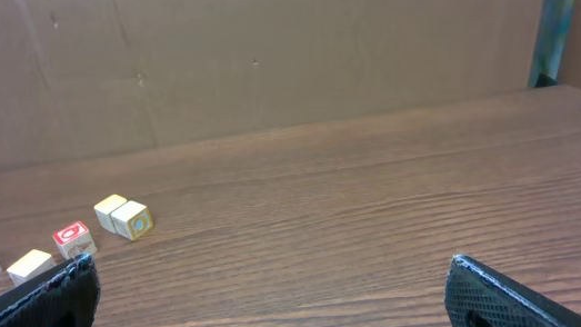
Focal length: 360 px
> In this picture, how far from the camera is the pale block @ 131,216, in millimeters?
402 mm
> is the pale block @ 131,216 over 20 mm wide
Yes
